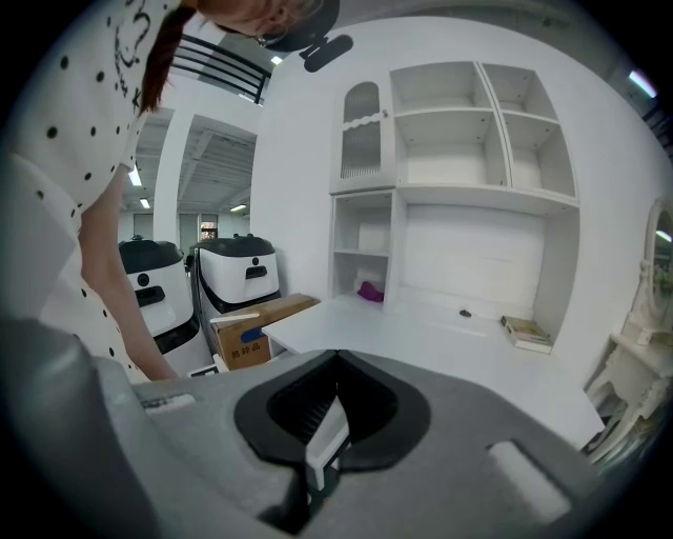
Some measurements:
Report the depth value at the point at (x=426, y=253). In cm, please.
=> around 70.9 cm
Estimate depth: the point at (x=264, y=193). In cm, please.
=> around 139.4 cm
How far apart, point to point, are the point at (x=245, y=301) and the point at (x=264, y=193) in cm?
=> around 108.0 cm
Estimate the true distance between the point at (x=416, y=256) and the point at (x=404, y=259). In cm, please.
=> around 6.6 cm
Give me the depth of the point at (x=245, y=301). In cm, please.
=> around 91.8 cm
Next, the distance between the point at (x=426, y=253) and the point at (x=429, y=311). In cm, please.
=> around 27.4 cm
